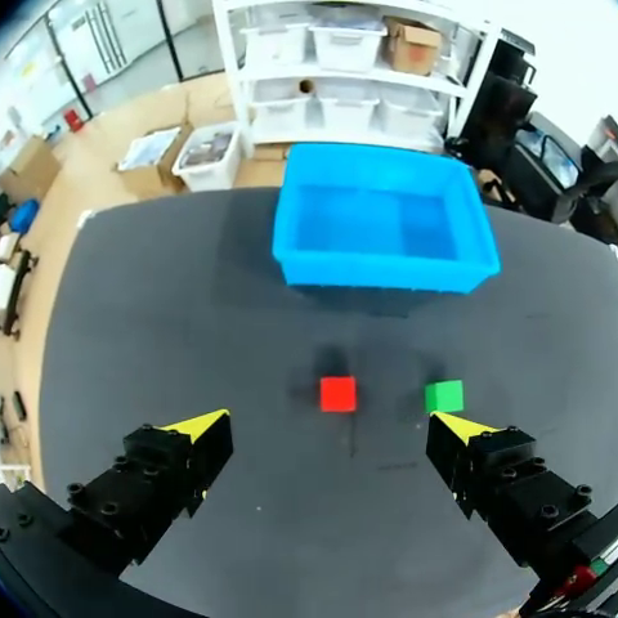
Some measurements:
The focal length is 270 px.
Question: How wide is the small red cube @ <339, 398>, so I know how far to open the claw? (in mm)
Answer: 31

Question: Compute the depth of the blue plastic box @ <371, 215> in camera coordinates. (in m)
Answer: 0.331

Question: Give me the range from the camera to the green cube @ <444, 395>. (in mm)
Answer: 239

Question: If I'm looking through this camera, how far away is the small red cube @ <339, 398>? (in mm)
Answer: 235

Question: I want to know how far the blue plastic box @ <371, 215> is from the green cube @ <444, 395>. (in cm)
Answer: 23.4

